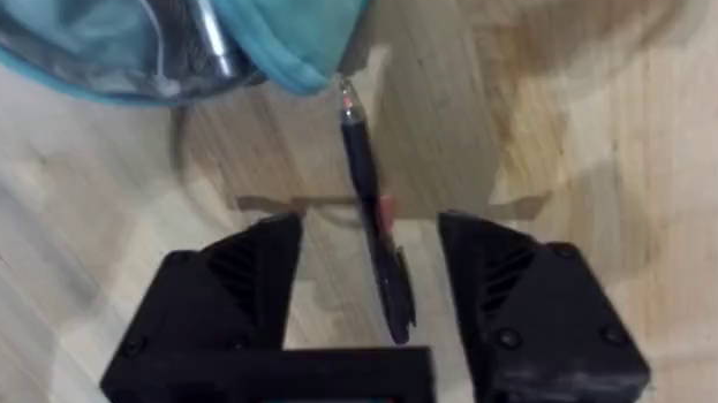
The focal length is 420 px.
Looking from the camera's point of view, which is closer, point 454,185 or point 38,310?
point 454,185

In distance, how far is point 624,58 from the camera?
165 mm

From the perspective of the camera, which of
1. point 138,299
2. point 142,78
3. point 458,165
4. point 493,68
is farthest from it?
point 138,299

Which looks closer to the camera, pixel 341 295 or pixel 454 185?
pixel 454 185

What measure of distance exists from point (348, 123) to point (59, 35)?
10.3 centimetres

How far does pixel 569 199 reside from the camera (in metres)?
0.19

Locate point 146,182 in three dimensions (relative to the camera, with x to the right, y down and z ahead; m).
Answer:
(-0.105, -0.009, 0.210)

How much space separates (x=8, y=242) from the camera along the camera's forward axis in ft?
0.77

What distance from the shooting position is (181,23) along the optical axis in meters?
0.13

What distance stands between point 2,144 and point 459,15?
222mm

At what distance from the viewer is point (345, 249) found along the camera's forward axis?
0.22 metres

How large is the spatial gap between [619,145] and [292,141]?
0.14 m

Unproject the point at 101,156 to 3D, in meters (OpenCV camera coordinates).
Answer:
(-0.124, -0.022, 0.205)

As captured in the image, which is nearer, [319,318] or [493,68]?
[493,68]

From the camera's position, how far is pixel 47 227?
228mm

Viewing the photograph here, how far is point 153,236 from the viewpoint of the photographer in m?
0.22

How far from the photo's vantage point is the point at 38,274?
0.24 meters

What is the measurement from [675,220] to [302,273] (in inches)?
7.23

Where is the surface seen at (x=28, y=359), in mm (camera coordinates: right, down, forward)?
(-214, 103, 278)

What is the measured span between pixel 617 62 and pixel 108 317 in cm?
29.5

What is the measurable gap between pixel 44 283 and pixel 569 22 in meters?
0.30

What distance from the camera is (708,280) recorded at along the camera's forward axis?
0.21 m

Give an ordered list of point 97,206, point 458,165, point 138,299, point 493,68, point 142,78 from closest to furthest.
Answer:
point 142,78
point 493,68
point 458,165
point 97,206
point 138,299
